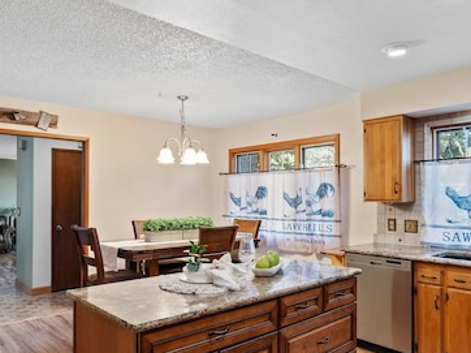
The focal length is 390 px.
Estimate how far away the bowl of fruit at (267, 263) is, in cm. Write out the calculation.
Edges: (254, 264), (281, 264)
Real size: about 16.1 cm
Size in the image = 281 - 254 = 27 px
Depth = focal length * real size / size in the image = 390 * 16.1 / 27 = 232.6 cm
